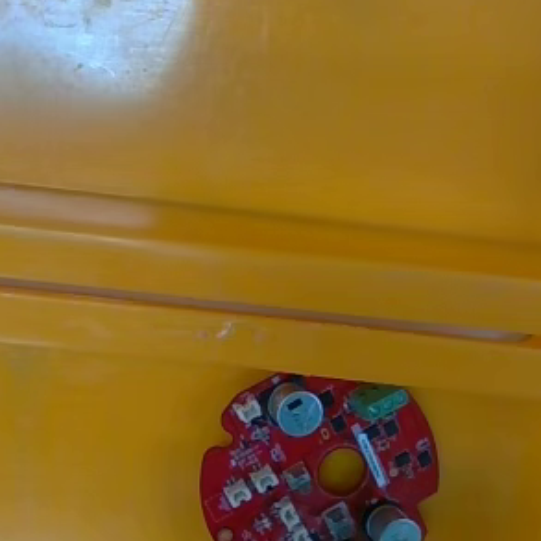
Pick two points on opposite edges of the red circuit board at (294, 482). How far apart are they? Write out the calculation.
Physical size ~ 8.7 cm
Edges: (201, 472), (423, 498)
Size in the image = sqrt((423 - 201)**2 + (498 - 472)**2) = 224 px
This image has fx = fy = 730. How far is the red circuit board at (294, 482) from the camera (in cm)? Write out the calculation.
Depth = focal length * physical size / size in the image = 730 * 8.7 / 224 = 28.4 cm
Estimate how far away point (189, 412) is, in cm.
27.0
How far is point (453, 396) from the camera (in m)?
0.270
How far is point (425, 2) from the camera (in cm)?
23.1
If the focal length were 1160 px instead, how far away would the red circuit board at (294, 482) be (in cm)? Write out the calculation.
Depth = focal length * physical size / size in the image = 1160 * 8.7 / 224 = 45.1 cm
